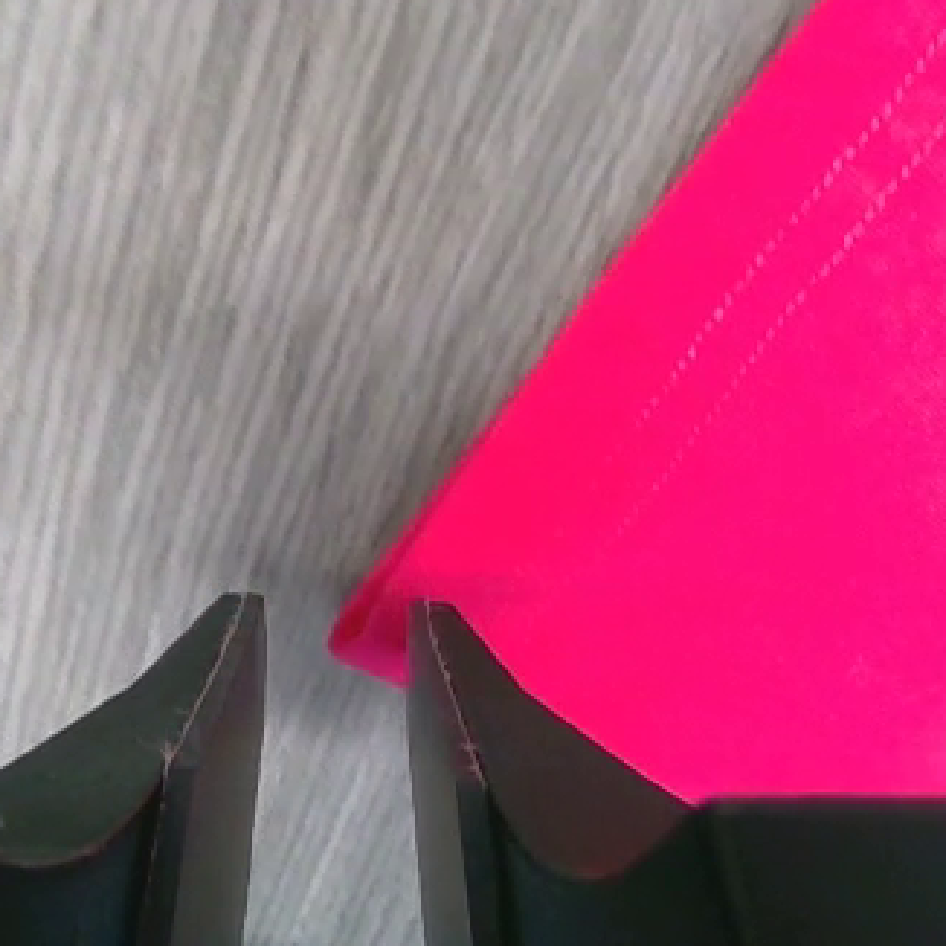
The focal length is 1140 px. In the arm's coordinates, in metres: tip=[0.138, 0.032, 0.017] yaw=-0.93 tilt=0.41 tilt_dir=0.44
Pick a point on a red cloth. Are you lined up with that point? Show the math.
Red cloth: at (877, 491)
Spot straight below the gripper: (324, 594)
Gap right in the picture ≈ 0.076 m
Gap up in the picture ≈ 0.015 m
Picture right, in the arm's axes = (cos(yaw), sin(yaw)) = (cos(-0.93), sin(-0.93)) = (0.598, -0.802)
Picture up, in the arm's axes = (-sin(yaw), cos(yaw)) = (0.802, 0.598)
Move = gap right * picture right + gap up * picture up = 0.076 * (0.598, -0.802) + 0.015 * (0.802, 0.598) = (0.057, -0.052) m
Target = tip + move = (0.138, 0.032) + (0.057, -0.052) = (0.195, -0.020) m
Length of the move = sqrt(0.057^2 + (-0.052)^2) = 0.077 m
Lined up (within 0.02 m)? 0.077 >= 0.02, so no
